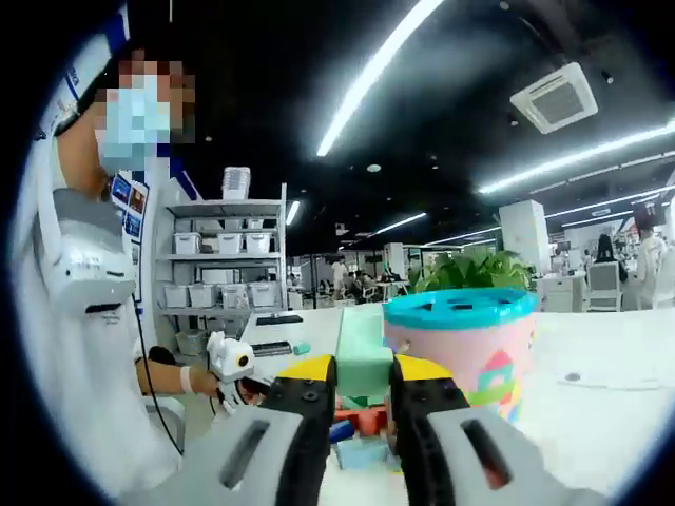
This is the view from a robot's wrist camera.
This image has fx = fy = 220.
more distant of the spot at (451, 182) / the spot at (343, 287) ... The spot at (343, 287).
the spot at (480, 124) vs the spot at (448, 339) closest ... The spot at (448, 339).
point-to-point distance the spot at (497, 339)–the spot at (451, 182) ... 4.20 metres.
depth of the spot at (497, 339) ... 0.16 metres.
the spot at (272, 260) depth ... 2.40 metres.
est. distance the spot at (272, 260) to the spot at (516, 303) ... 2.47 metres.
